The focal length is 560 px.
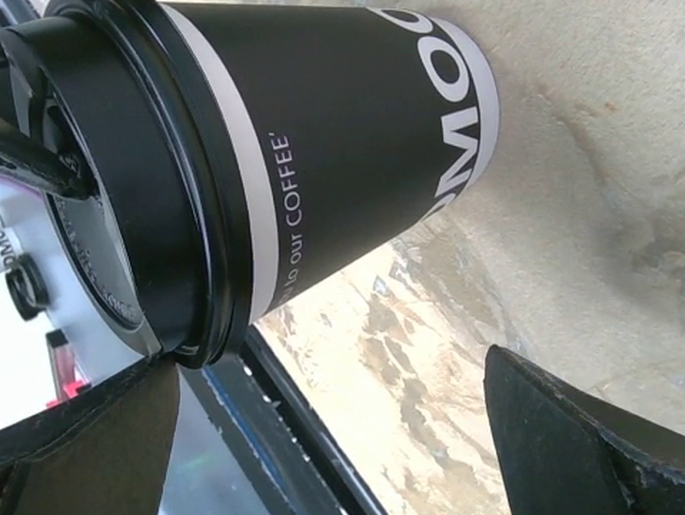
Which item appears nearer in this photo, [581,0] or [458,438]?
[581,0]

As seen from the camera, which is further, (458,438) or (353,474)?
(353,474)

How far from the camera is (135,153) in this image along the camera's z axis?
0.100m

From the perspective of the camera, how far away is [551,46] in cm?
15.8

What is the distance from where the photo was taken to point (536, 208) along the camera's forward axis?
0.177 m

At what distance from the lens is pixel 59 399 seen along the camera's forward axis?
1.026 m

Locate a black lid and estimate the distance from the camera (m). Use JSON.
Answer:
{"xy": [116, 183], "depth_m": 0.099}

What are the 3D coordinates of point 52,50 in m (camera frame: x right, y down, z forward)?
(-0.054, -0.038, 0.105)

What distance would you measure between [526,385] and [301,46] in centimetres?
8.9

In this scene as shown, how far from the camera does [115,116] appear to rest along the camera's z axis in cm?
10.1

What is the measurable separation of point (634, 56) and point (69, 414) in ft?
0.492

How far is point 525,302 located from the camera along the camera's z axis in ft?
0.630

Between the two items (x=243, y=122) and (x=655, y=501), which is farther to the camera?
(x=243, y=122)

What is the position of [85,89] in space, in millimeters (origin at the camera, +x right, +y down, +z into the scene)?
(-46, -30, 102)

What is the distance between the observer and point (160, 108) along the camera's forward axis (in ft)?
0.336

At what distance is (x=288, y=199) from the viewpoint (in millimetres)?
115

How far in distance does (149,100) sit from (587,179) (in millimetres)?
120

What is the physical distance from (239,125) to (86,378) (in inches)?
34.83
